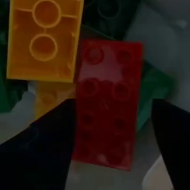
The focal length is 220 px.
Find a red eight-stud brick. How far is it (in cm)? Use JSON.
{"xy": [106, 70], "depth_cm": 10.8}
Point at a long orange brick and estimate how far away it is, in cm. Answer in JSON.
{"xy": [46, 9], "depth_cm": 9.8}
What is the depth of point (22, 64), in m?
0.107
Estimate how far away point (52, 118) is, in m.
0.081
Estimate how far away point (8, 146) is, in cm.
6.1
